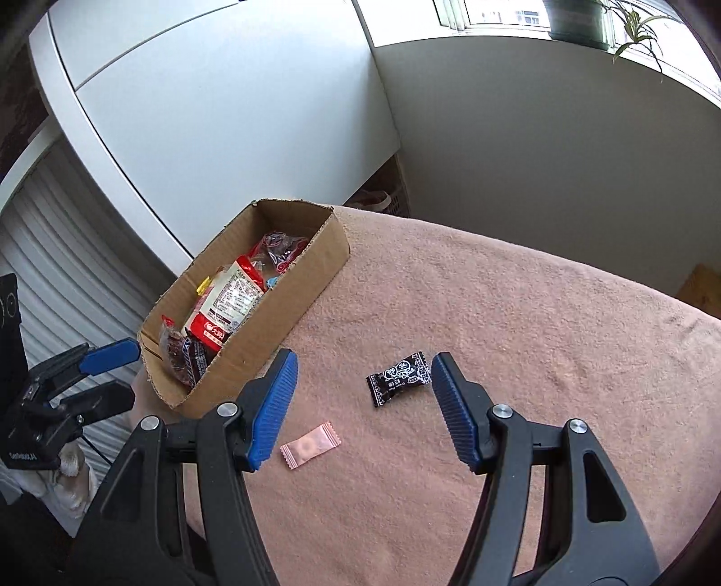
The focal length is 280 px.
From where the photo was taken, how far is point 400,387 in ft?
0.652

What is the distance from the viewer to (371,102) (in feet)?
1.943

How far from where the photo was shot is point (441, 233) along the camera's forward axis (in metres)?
0.294

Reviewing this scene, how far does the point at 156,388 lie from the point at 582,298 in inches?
16.06

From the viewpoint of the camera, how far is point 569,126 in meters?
0.398

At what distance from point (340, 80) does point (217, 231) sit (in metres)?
0.420

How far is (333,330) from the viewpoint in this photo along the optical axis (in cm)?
26.0

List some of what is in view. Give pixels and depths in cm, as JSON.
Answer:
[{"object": "pink candy", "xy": [311, 445], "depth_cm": 19.2}, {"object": "cardboard box", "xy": [316, 280], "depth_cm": 27.8}, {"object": "black candy", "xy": [399, 377], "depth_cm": 20.2}]

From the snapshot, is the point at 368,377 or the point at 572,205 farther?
the point at 572,205

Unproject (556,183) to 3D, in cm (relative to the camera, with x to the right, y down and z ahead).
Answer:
(47.7, -24.7, 52.4)

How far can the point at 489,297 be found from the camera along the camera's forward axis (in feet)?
0.754

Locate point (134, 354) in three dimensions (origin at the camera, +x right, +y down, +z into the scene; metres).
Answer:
(-0.167, 0.052, 0.148)

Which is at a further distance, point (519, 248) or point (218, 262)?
point (218, 262)

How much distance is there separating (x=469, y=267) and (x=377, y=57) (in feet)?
2.057

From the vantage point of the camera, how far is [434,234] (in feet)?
0.975

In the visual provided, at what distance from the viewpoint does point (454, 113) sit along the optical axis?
0.559m

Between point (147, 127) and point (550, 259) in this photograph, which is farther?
point (147, 127)

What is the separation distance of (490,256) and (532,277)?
0.158ft
